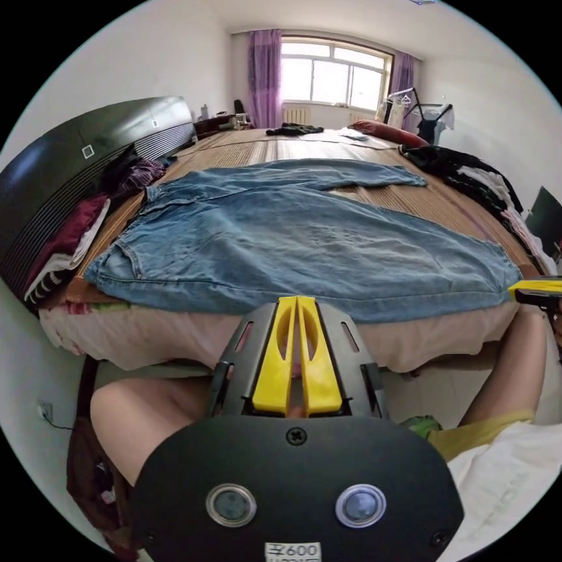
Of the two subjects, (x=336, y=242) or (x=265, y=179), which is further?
(x=265, y=179)

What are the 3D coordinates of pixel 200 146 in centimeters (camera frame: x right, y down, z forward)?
(-82.8, -136.4, 149.7)

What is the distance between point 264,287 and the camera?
34.8 centimetres

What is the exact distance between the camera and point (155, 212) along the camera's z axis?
21.87 inches

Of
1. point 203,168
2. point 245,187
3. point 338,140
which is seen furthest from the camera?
point 338,140

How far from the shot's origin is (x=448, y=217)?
1.852 feet

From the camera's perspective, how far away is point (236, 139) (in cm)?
150.4

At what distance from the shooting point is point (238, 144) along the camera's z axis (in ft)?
4.313

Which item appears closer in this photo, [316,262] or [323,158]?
[316,262]

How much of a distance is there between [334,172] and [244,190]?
433 millimetres

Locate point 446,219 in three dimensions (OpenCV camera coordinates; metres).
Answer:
(0.686, -0.281, 0.553)

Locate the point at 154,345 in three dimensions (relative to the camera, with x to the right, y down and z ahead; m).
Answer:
(-0.338, 0.160, 0.402)

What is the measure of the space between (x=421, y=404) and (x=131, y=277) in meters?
1.544

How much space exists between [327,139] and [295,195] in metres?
1.398

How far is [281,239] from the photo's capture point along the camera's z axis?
0.443 m

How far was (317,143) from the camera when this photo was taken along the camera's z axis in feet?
4.063

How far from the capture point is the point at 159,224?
51.0cm

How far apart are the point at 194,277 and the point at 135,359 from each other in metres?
0.368

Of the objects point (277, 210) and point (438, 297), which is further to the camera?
point (277, 210)

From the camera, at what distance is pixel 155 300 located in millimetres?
346

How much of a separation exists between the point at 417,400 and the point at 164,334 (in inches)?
54.44

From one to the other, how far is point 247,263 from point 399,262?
354 mm

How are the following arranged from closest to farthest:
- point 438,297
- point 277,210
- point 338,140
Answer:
point 438,297 → point 277,210 → point 338,140
